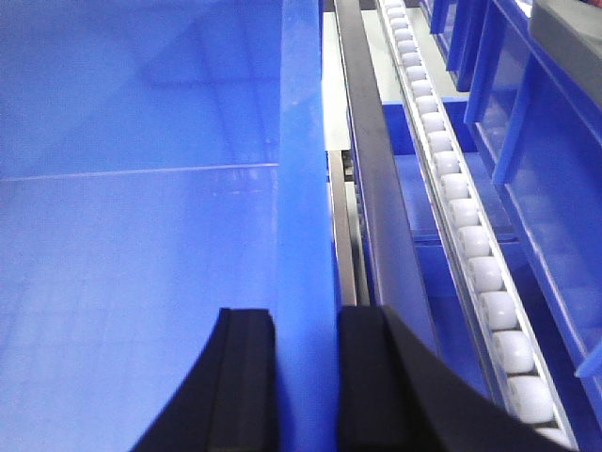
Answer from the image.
Given 0.2 meters, is point (555, 290) nearer the camera than that? -> No
Could you estimate how far point (286, 404) is from the camera in metres? Reply in plain English. -> In camera coordinates, point (286, 404) has a depth of 0.094 meters.
how far is it point (526, 388) to point (427, 355)
I need it in metres. Reply in plain English. -> Measured point to point, point (526, 388) and point (427, 355) are 0.289 meters apart.
Identify the one closer to the camera: point (526, 388) or point (372, 328). Reply in plain English. -> Of point (526, 388) and point (372, 328), the shallower in depth is point (372, 328).
the camera and point (304, 359) less than 0.04 meters apart? -> No
Seen from the camera, which is farther off, point (31, 201) or point (427, 355)? Reply in plain English. -> Of point (31, 201) and point (427, 355), the more distant from the viewpoint is point (31, 201).
